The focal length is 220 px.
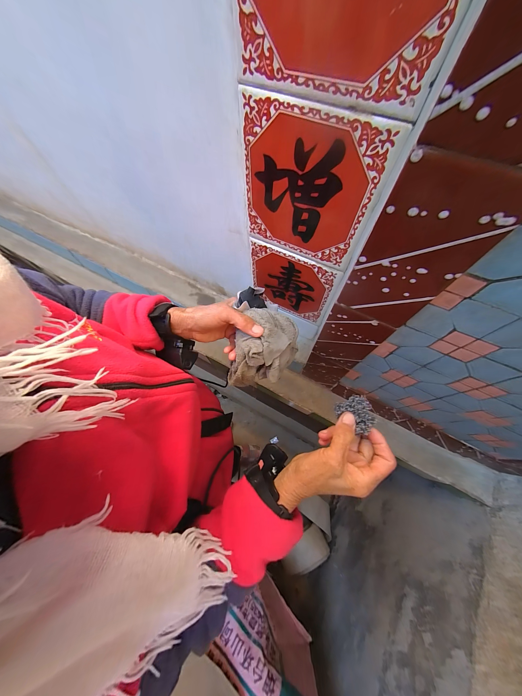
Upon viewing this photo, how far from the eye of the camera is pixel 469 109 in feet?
0.332

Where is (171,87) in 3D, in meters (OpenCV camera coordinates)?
(-0.096, -0.279, 0.236)

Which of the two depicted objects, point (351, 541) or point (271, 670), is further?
point (351, 541)

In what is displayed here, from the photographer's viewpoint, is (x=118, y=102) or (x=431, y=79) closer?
(x=431, y=79)

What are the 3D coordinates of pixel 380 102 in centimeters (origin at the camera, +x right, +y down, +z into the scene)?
(8.5, -17.5, 15.6)

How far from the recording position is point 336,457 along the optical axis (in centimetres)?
23.5

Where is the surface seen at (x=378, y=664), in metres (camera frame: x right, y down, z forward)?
(0.261, 0.704, 0.489)

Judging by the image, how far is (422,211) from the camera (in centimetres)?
14.2

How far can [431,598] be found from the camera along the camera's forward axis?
444 mm

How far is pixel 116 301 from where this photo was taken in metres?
0.314

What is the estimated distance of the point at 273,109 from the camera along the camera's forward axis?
187 mm

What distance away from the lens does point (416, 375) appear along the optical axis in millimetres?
305

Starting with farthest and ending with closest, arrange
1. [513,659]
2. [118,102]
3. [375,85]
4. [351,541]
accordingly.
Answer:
[351,541] → [513,659] → [118,102] → [375,85]

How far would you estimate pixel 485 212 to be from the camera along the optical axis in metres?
0.127

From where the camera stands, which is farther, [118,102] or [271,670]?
[271,670]

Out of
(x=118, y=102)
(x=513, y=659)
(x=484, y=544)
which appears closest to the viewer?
(x=118, y=102)

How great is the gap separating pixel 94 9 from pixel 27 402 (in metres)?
0.362

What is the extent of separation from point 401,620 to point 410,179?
0.826 m

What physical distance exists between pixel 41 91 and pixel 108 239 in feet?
1.136

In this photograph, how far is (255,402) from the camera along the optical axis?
1.214 m

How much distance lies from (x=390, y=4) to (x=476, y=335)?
1.540ft

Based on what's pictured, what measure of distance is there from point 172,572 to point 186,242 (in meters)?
0.457

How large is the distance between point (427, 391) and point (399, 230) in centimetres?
26.5
